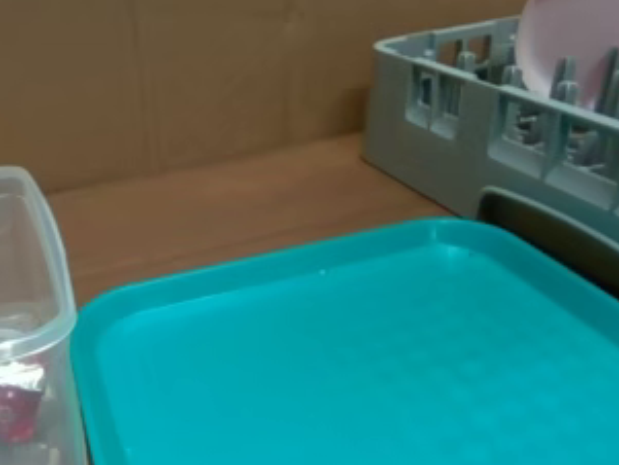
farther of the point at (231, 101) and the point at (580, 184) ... The point at (231, 101)
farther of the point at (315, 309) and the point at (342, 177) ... The point at (342, 177)
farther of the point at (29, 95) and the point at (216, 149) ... The point at (216, 149)
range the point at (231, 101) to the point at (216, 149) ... 1.8 inches
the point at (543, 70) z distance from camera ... 23.3 inches
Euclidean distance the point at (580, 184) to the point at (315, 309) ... 7.1 inches
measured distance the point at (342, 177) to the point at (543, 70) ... 7.1 inches
